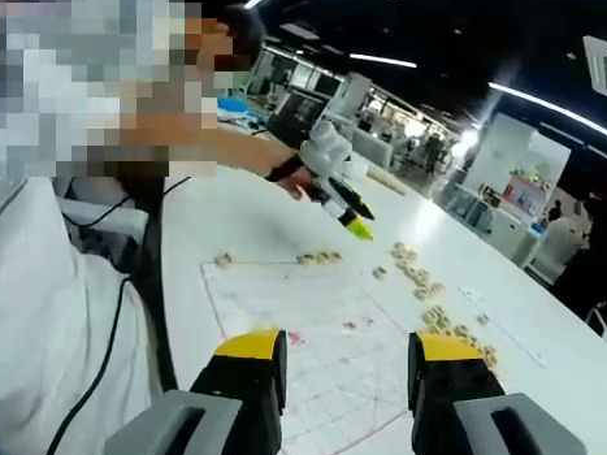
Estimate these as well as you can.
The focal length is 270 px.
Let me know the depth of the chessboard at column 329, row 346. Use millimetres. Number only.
311

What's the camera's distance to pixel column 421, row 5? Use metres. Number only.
2.191

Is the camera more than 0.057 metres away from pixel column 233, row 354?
Yes.

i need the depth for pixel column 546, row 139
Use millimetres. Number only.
2783

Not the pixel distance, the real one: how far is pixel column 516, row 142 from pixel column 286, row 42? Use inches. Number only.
191.5

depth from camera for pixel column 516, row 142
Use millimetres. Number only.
3658

